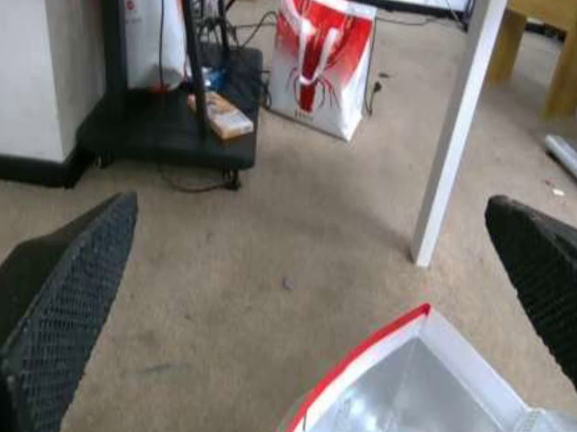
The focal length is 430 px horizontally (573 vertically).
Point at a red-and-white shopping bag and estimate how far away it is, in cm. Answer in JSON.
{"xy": [323, 32], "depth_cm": 122.1}
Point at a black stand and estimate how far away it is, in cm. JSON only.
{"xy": [133, 124], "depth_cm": 103.3}
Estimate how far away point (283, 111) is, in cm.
135.1
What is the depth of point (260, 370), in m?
0.677
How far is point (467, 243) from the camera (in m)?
1.002
